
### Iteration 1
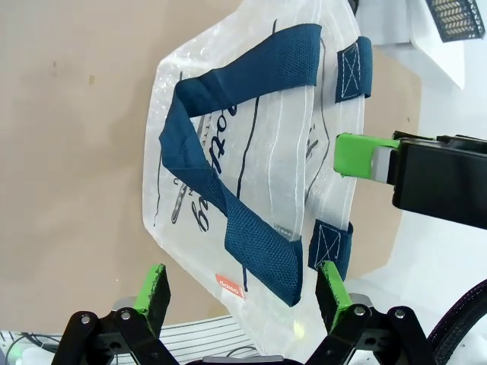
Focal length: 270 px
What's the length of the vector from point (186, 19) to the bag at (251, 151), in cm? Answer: 31
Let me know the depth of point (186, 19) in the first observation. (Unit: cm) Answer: 34
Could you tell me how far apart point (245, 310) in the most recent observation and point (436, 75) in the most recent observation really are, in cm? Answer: 141

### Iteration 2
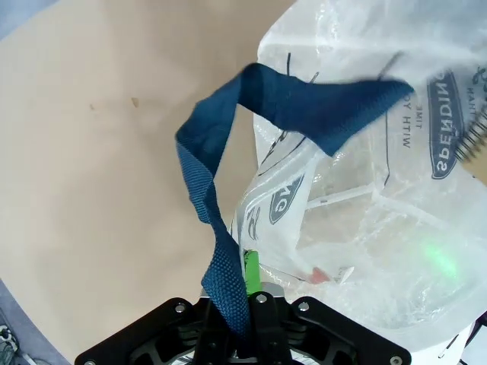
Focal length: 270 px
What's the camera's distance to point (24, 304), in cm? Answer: 34
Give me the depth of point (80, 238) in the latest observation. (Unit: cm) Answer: 34

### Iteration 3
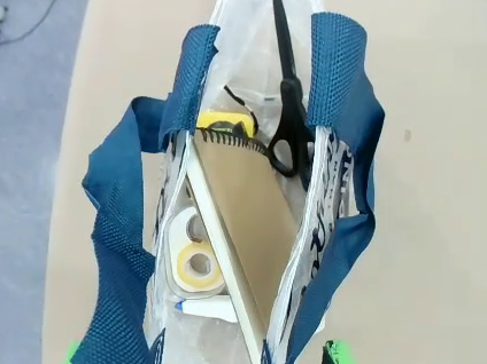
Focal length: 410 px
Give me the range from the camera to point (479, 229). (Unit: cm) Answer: 40
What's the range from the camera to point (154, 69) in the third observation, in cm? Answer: 43
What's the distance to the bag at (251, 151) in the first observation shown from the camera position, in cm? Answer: 18
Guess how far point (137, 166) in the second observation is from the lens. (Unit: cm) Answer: 34
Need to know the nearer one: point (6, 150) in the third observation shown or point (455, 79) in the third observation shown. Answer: point (455, 79) in the third observation shown
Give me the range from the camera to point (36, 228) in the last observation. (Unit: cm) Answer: 137
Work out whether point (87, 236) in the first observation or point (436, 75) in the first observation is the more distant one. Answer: point (436, 75) in the first observation
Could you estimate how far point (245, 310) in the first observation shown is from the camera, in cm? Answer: 22
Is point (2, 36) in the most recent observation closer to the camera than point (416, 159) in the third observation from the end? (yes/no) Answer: no
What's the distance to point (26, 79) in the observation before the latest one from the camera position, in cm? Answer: 27
